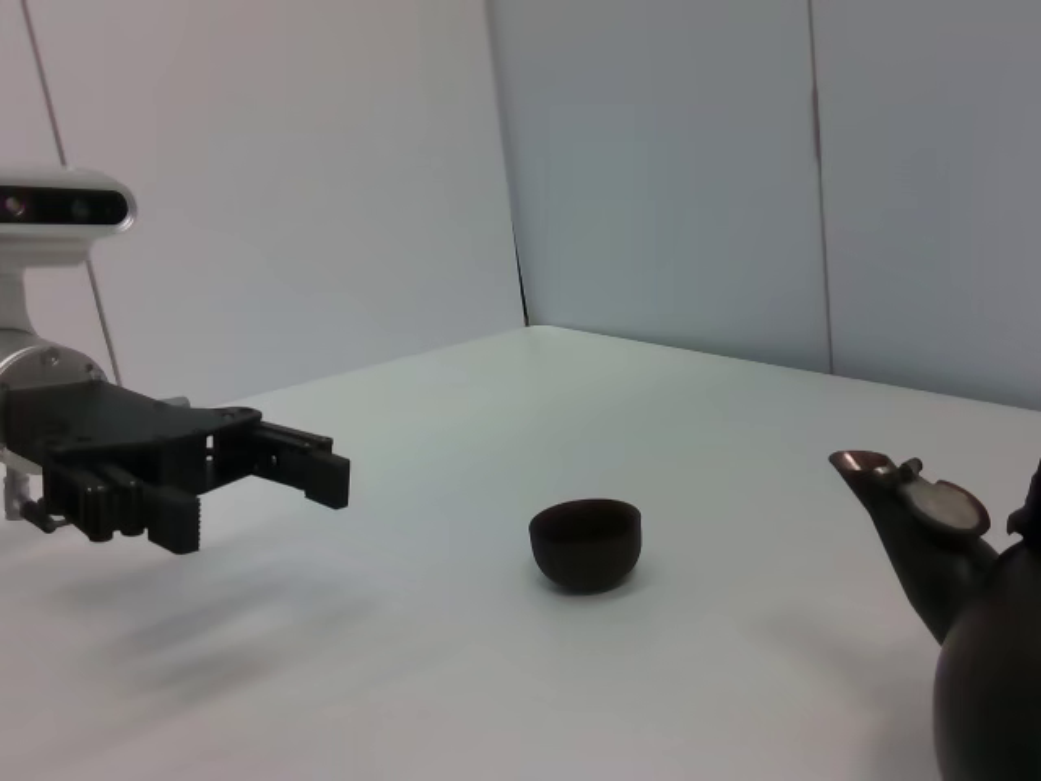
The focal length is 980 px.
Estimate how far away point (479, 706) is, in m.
0.362
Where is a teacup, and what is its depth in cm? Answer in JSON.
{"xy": [586, 542], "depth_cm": 46.4}
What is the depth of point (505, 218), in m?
0.999
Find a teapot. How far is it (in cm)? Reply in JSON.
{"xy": [916, 518], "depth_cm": 28.1}
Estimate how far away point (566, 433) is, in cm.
66.8
